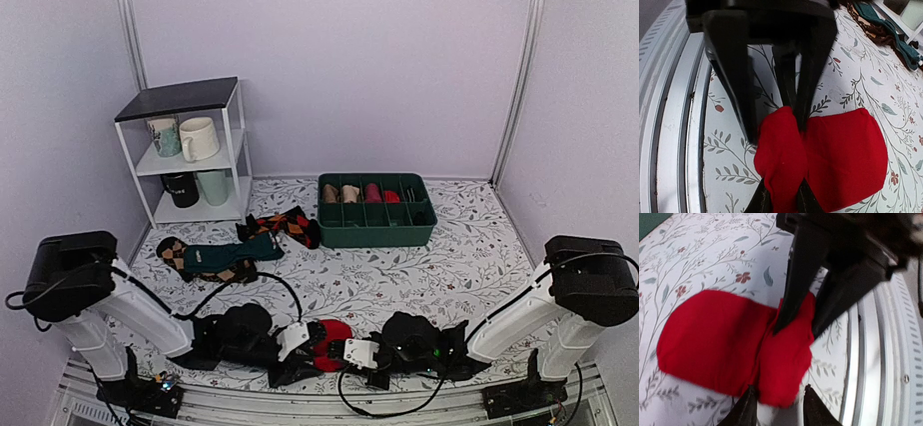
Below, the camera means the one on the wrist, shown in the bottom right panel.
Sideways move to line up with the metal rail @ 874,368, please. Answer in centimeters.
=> Right: 9.3 centimeters.
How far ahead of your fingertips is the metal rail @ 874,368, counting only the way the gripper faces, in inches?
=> About 1.1 inches.
